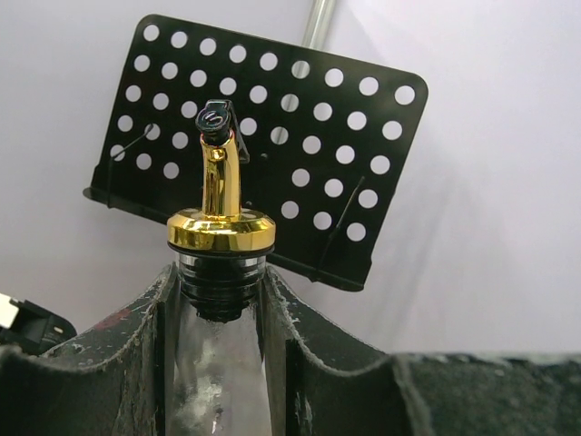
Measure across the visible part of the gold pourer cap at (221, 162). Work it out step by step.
Real size ~ 4.6 cm
Edges: (221, 100), (221, 253)
Size in the image = 253 - 100 = 153 px
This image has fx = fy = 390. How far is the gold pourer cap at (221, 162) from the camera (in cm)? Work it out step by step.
Distance from the camera = focal length * real size / size in the image = 390 * 4.6 / 153 = 11.7 cm
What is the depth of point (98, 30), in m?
0.61
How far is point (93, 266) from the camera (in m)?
0.72
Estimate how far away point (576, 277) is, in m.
0.42
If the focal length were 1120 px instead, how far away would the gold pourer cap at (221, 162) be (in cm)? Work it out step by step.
Distance from the camera = focal length * real size / size in the image = 1120 * 4.6 / 153 = 33.7 cm
